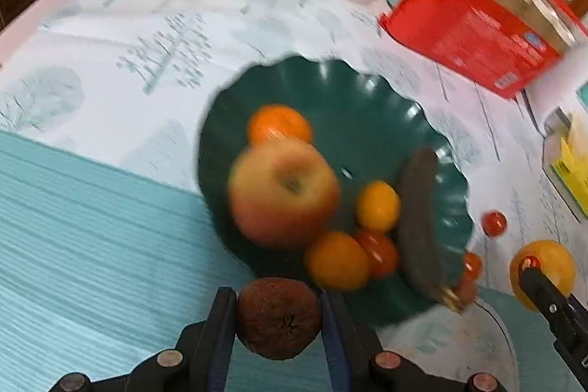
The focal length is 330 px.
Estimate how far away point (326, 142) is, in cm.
27.3
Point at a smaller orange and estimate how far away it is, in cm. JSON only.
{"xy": [270, 122], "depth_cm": 22.2}
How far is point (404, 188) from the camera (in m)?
0.244
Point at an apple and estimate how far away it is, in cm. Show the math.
Location: (282, 187)
Edges: (228, 193), (339, 193)
Size in the image = 339 - 228 = 111 px
Actual size ≈ 6.6 cm
Depth = focal length * actual size / size in the image = 330 * 6.6 / 111 = 19.6 cm
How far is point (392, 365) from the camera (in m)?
0.070
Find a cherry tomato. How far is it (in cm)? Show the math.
Location: (383, 254)
Edges: (371, 231), (388, 275)
Size in the image = sqrt((388 - 371)^2 + (275 - 231)^2) = 47 px
Actual size ≈ 3.3 cm
Depth = focal length * actual size / size in the image = 330 * 3.3 / 47 = 23.2 cm
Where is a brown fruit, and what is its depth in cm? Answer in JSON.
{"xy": [279, 317], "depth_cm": 10.7}
